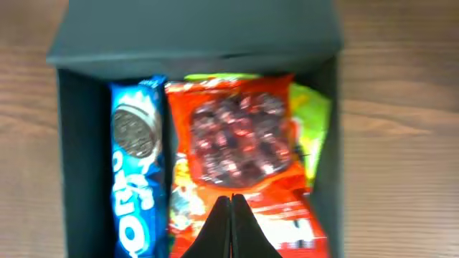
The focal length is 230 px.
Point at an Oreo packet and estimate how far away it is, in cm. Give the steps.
Position in the image: (136, 172)
Edges: (113, 168), (164, 167)
Apparent span = sqrt((164 - 113)^2 + (168 - 167)^2) = 51 px
True span ≈ 4.2 cm
Depth = focal length * true span / apparent span = 230 * 4.2 / 51 = 18.9 cm
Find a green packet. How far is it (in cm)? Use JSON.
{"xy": [311, 129], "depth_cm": 17.8}
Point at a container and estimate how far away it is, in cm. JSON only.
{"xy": [75, 158], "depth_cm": 17.4}
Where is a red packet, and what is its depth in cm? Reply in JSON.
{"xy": [237, 143], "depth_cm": 17.8}
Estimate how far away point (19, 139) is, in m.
0.25
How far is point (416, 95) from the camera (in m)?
0.23
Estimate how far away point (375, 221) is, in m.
0.23
